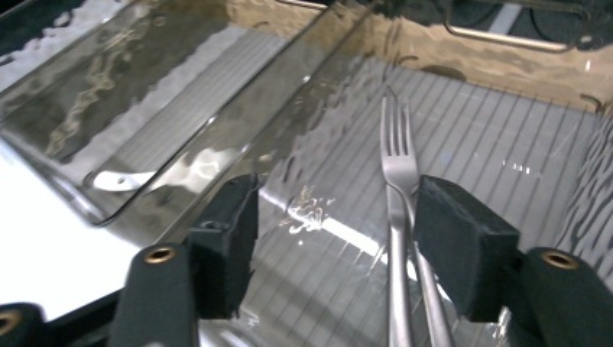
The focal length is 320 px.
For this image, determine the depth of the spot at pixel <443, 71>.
26.6cm
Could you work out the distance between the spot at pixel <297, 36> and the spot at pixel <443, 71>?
13.6cm
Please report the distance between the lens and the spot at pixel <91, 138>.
31.0cm
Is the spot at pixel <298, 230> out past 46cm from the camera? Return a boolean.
false
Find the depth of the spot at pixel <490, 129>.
22.8cm
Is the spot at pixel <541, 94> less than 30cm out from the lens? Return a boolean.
true
